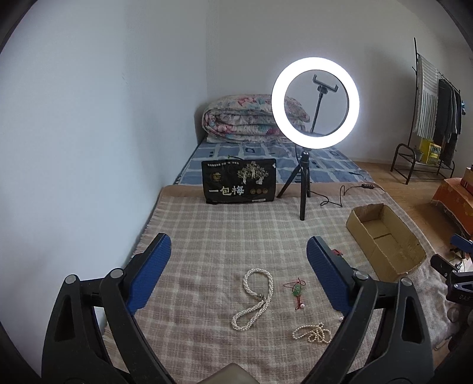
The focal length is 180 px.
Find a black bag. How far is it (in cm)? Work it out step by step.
Pixel: (232, 180)
Edge pixels: (202, 182), (275, 179)
Size in pixels = sqrt((275 - 202)^2 + (182 - 179)^2) = 73 px
Actual size ≈ 23.6 cm
Distance = focal length * actual size / size in pixels = 180 * 23.6 / 73 = 58.2 cm
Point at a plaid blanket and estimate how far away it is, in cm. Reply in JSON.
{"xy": [184, 320], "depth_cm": 27.2}
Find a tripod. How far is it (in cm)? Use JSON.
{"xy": [303, 167], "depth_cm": 52.8}
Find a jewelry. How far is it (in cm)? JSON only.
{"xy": [262, 305], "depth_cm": 30.5}
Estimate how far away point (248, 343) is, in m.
0.235
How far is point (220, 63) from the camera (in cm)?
135.6
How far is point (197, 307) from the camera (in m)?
0.299
